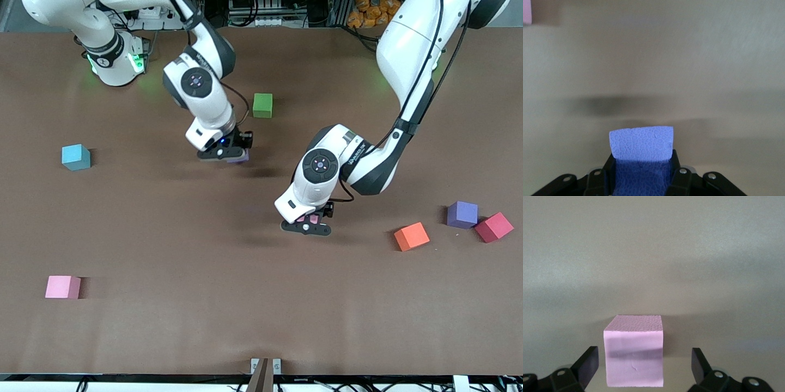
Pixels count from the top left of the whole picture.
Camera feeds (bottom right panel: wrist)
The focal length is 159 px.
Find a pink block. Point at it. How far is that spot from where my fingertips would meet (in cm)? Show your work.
Where the fingertips would meet: pixel (645, 355), depth ≈ 16.4 cm
Pink block: pixel (634, 355), depth ≈ 15.8 cm
Forward = object depth - fingertip depth = 15.8 - 16.4 = -0.6 cm
Right of the fingertips ≈ -1.0 cm
Down from the fingertips ≈ -0.3 cm
Distance = √(forward² + right² + down²) = √((-0.6)² + (-1.0)² + (-0.3)²) = 1.2 cm
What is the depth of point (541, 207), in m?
0.190
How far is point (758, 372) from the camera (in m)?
0.225
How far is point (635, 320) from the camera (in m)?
0.190
